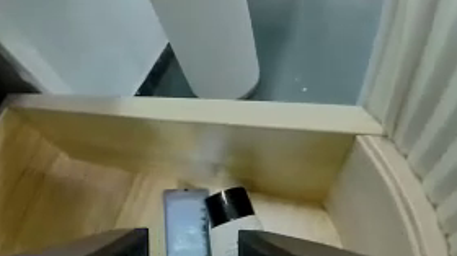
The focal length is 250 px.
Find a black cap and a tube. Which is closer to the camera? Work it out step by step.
Black cap: pixel (226, 206), depth: about 16.6 cm
Tube: pixel (183, 206), depth: about 18.8 cm
Comparison: 16.6 < 18.8
Closer to the camera: black cap
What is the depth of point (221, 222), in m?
0.163
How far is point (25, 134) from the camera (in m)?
0.215
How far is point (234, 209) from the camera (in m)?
0.165
